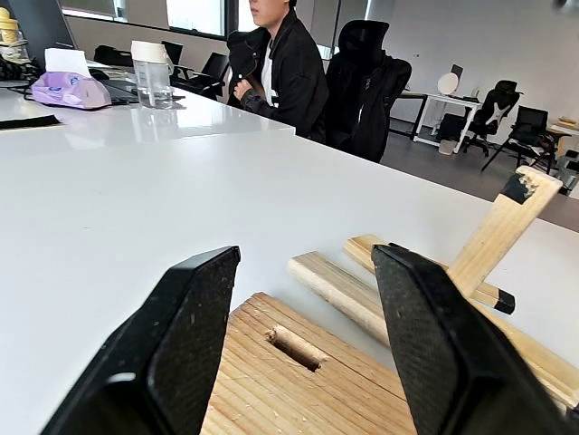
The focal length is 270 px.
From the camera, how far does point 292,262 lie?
23.9 cm

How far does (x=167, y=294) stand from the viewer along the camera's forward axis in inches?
2.49

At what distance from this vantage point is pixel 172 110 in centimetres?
79.0

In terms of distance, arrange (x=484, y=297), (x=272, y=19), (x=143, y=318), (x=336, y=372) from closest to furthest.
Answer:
(x=143, y=318) < (x=336, y=372) < (x=484, y=297) < (x=272, y=19)

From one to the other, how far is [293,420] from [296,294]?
0.358 ft

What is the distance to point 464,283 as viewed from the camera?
0.229m

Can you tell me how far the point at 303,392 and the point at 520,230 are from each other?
0.183 meters

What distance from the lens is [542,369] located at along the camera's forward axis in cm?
19.1

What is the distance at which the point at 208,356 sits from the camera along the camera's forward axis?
7.3 cm

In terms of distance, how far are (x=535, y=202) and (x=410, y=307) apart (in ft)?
0.581

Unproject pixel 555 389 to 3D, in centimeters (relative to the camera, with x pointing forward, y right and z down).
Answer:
(18.0, 17.4, 10.4)

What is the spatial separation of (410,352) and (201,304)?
55mm

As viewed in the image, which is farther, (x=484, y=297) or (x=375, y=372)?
(x=484, y=297)

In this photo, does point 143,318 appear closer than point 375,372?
Yes

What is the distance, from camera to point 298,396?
0.468ft

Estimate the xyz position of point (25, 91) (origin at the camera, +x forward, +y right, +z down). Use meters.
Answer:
(0.657, -0.664, -0.349)

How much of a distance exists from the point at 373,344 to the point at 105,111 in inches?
31.41

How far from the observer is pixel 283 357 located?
0.160m

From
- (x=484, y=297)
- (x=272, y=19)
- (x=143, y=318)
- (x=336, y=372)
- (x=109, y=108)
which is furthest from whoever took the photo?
(x=272, y=19)

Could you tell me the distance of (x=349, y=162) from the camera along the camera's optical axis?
60.0cm

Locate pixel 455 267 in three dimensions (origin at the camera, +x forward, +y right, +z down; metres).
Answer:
(0.233, 0.134, 0.028)

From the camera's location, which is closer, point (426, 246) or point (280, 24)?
point (426, 246)
